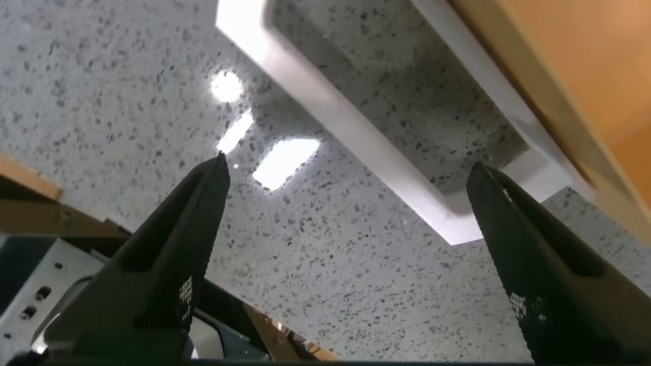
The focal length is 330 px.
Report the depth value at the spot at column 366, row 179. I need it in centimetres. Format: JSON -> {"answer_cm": 17.2}
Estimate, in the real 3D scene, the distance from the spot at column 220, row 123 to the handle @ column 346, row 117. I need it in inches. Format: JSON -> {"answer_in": 2.7}
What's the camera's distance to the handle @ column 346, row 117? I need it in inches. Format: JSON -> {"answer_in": 4.9}
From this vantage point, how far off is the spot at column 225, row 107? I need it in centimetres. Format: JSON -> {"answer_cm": 15.5}
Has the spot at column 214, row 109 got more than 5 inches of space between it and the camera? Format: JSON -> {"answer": true}
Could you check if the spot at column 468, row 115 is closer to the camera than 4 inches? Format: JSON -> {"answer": false}
